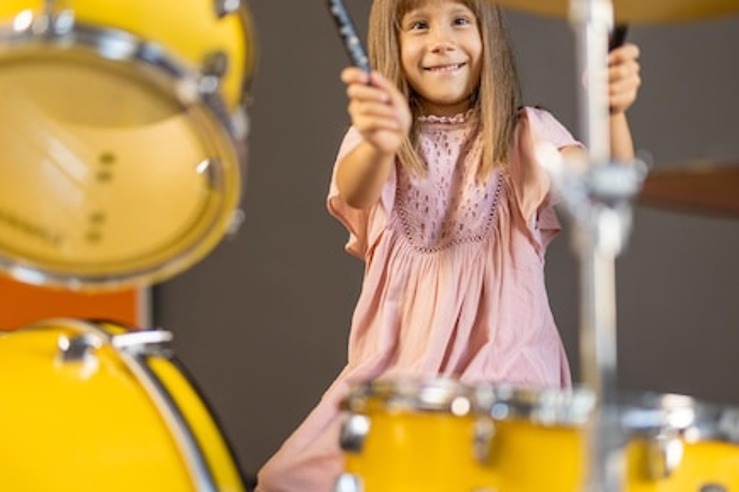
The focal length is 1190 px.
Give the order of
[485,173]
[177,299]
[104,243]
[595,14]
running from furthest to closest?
[177,299] → [485,173] → [104,243] → [595,14]

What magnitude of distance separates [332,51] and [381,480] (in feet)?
6.03

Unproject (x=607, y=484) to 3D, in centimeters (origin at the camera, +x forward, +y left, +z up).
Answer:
(72, -14, -15)

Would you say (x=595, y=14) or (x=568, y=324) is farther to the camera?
(x=568, y=324)

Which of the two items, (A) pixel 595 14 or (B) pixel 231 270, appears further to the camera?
(B) pixel 231 270

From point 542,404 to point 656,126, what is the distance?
163 cm

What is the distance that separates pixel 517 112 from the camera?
4.57 feet

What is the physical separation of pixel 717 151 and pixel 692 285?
0.26 meters

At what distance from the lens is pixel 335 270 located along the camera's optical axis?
257 cm

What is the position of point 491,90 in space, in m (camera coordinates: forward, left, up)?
(1.37, -0.14, 0.18)

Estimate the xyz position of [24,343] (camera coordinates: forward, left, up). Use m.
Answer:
(0.99, 0.29, -0.08)

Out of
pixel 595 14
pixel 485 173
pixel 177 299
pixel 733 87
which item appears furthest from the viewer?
pixel 177 299

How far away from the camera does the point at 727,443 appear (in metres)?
0.86

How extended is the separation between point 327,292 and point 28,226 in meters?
1.68

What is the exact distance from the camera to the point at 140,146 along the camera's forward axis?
883 mm

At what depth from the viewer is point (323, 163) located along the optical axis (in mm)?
2591

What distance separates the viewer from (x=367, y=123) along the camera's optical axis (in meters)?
1.04

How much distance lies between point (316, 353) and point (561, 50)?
2.70ft

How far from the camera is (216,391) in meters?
2.66

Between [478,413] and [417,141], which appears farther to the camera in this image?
[417,141]

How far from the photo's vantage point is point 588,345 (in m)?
0.74

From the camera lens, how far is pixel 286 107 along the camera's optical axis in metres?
2.63

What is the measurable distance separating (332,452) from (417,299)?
0.65 feet
